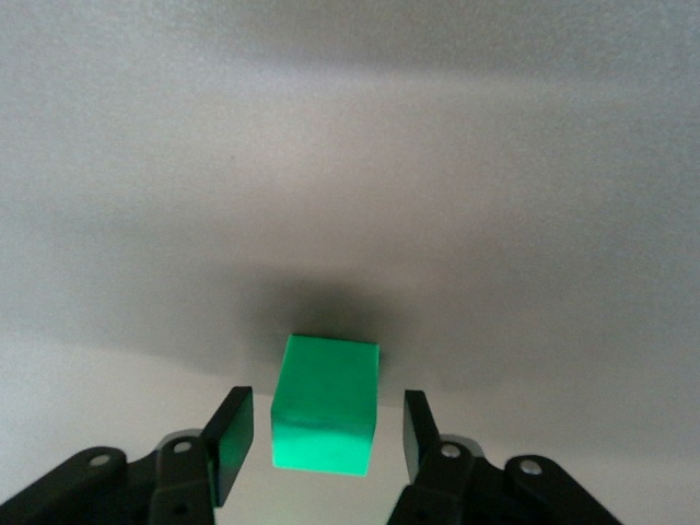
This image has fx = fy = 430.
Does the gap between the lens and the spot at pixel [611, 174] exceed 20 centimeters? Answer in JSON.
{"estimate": false}
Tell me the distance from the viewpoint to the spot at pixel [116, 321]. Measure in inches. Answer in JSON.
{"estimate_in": 6.5}
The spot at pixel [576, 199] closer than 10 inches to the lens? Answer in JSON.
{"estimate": true}
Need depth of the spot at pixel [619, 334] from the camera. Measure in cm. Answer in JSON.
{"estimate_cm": 14.8}
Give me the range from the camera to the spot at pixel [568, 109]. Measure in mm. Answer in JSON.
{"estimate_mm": 105}
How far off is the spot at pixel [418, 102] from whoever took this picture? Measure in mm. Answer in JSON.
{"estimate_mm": 107}
